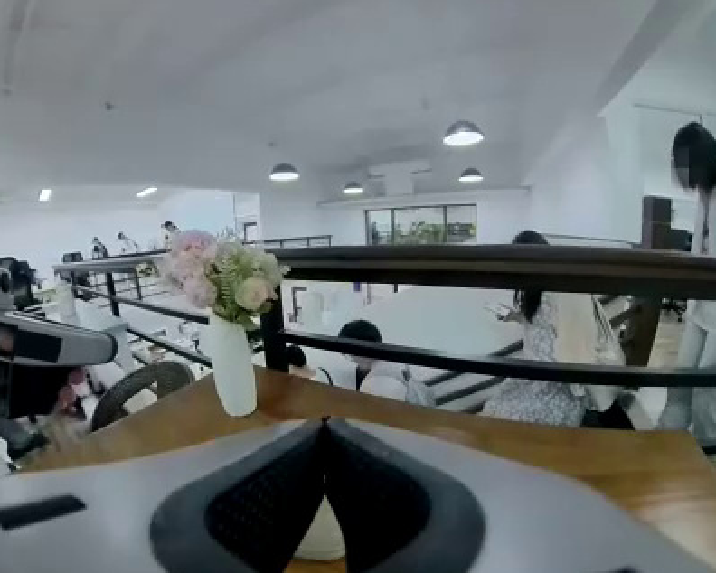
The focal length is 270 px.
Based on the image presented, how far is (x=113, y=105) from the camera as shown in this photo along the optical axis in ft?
8.075

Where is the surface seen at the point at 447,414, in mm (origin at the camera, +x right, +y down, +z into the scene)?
(162, 226, 458)

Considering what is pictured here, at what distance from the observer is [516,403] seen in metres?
1.268

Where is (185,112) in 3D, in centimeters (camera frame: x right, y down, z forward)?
(-266.6, -278.0, 340.8)

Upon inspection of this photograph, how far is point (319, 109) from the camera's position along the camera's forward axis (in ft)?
13.185

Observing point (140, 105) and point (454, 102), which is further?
point (454, 102)

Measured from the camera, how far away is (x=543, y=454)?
0.339 m

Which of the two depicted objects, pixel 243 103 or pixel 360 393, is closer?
pixel 360 393

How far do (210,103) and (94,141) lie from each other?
1.863 m

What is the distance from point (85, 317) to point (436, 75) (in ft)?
14.993

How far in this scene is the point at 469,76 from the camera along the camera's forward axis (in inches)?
126.15

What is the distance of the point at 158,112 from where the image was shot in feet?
10.024

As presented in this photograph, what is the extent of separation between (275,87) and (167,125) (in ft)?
6.067

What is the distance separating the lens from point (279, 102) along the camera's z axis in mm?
3696

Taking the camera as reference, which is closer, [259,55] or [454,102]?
[259,55]

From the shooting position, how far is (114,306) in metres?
1.347

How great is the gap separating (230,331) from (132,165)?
195.78 inches

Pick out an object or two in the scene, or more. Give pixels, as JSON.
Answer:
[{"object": "case", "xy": [317, 532]}]
